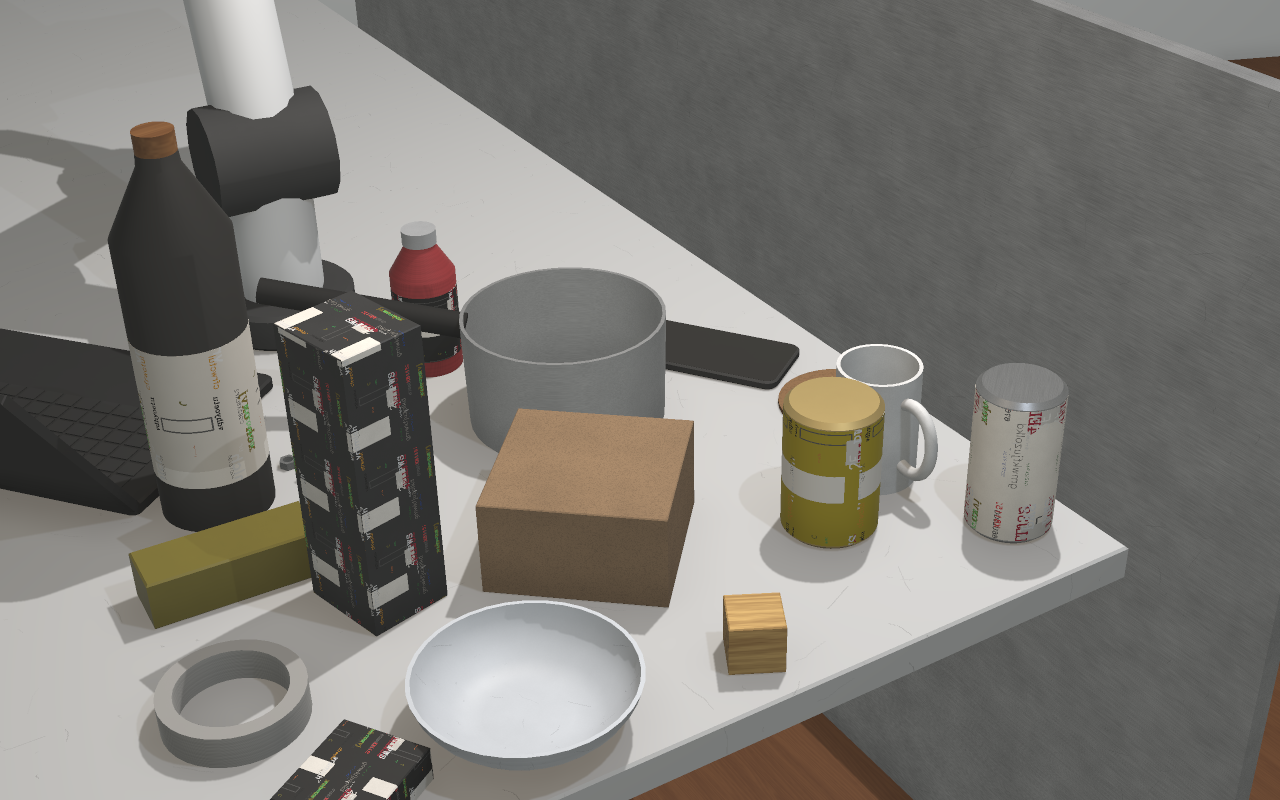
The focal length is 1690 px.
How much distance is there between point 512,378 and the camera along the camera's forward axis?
4.355ft

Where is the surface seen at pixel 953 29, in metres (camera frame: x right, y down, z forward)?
(0.284, -0.336, 1.528)

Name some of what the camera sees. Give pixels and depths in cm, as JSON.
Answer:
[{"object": "pot", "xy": [541, 333], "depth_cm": 148.0}, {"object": "bottle", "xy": [427, 287], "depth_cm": 144.3}]

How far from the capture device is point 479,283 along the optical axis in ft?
5.390

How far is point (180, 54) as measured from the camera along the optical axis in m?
2.237

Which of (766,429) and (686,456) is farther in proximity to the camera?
(766,429)

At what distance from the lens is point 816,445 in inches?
47.57

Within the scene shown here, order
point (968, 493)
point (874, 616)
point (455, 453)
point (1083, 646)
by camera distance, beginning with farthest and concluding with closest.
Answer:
point (1083, 646) → point (455, 453) → point (968, 493) → point (874, 616)

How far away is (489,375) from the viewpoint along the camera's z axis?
1341 mm

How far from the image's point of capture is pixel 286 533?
122.1 centimetres

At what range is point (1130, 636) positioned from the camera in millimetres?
1556

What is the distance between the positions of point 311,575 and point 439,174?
0.761 metres

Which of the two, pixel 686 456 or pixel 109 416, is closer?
pixel 686 456

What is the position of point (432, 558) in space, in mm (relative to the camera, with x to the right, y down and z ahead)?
(-147, 112, 1191)

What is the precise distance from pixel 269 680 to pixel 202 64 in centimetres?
59.0

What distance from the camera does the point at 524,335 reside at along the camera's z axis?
1474mm

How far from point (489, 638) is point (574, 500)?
0.377 ft

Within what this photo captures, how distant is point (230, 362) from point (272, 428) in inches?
7.59
